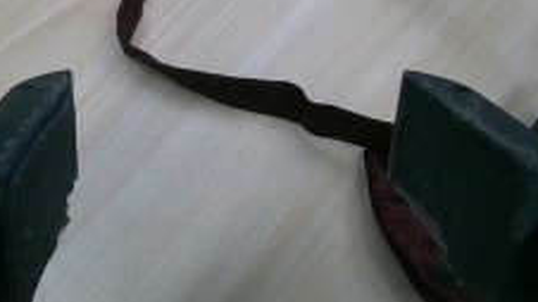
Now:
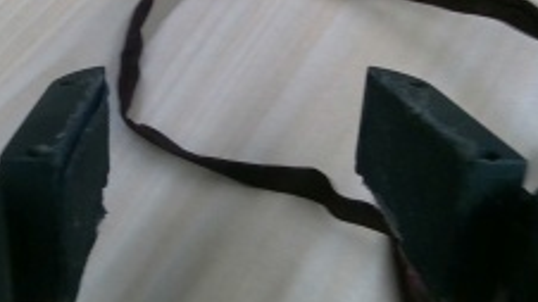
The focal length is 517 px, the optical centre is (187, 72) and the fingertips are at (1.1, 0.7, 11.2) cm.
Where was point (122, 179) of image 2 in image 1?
[113, 99]
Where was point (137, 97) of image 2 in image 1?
[139, 31]
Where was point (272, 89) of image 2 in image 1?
[262, 29]
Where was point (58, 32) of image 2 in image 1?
out of view
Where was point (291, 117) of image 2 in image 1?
[276, 56]
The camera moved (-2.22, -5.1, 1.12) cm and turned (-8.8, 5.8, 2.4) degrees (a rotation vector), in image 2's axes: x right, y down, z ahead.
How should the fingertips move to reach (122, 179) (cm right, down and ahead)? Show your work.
Same point in image 1: (113, 99)
Lens distortion: small
With the camera's turn undone = (113, 99) rotated by (8.8, -5.8, -2.4) degrees = (58, 23)
Disparity in y = 23 - 179 = -156 px
Pixels from centre = 23 - 72 = -49 px
Depth = (focal length · move down - pixels from centre · move ahead) / disparity = (517 · (-5.1) - (-49) · 1.12) / (-156) = (-2636.7 - (-54.88)) / (-156) = -2581.82 / (-156) = 16.6 cm
Right of the camera = (x - centre x) · depth / focal length = (122 - 187) · 16.6 / 517 = -2.1 cm
Down from the camera = (y - centre y) · depth / focal length = (179 - 72) · 16.6 / 517 = 3.4 cm
Offset = (right, down, depth) - fingertips = (-2.1, 3.4, 16.6) - (1.1, 0.7, 11.2) = (-3.2, 2.7, 5.4) cm
If I closed now, would that point be between the fingertips? no
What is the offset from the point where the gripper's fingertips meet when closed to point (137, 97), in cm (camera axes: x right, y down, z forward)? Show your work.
Same point in image 1: (139, 31)
Lens distortion: small
With the camera's turn undone = (139, 31) rotated by (8.8, -5.8, -2.4) degrees = (80, -49)
Disparity in y = -49 - 97 = -146 px
Pixels from centre = -49 - 72 = -121 px
Depth = (focal length · move down - pixels from centre · move ahead) / disparity = (517 · (-5.1) - (-121) · 1.12) / (-146) = (-2636.7 - (-135.52)) / (-146) = -2501.18 / (-146) = 17.1 cm
Right of the camera = (x - centre x) · depth / focal length = (137 - 187) · 17.1 / 517 = -1.7 cm
Down from the camera = (y - centre y) · depth / focal length = (97 - 72) · 17.1 / 517 = 0.8 cm
Offset = (right, down, depth) - fingertips = (-1.7, 0.8, 17.1) - (1.1, 0.7, 11.2) = (-2.8, 0.1, 5.9) cm
If I closed now, would that point be between the fingertips? no
